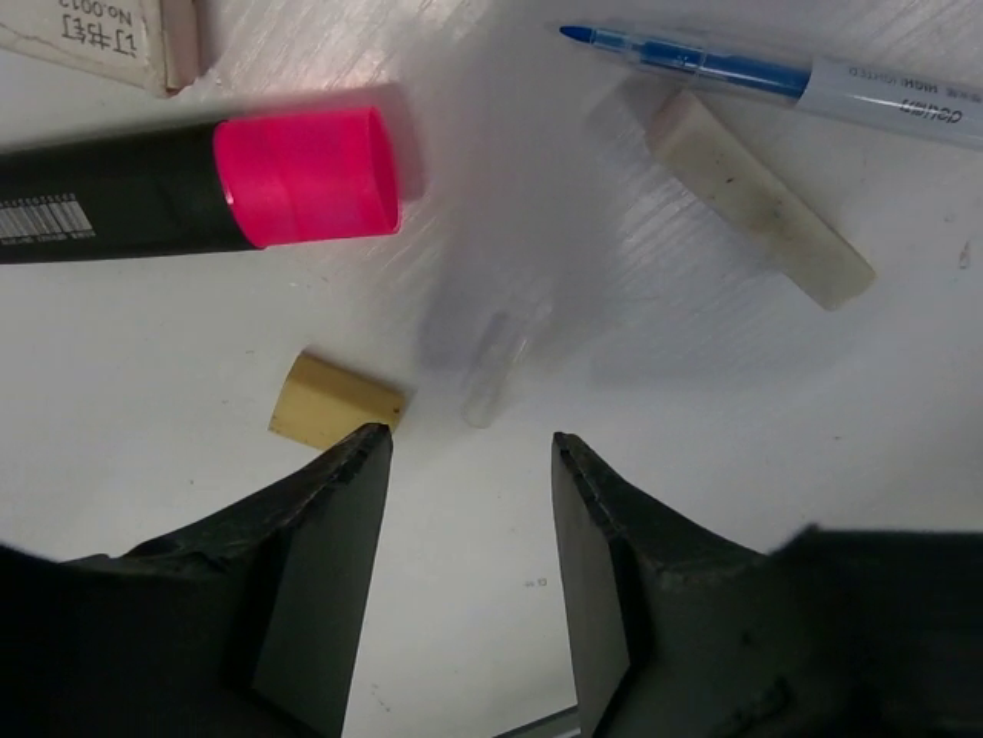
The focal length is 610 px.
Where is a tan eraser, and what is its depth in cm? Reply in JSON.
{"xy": [691, 142], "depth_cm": 10.9}
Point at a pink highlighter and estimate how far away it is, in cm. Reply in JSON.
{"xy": [264, 180], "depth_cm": 12.0}
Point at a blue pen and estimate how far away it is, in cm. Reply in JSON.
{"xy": [919, 106], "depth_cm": 11.4}
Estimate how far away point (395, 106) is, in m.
0.125
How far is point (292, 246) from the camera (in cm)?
14.6
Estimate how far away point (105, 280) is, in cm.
15.5
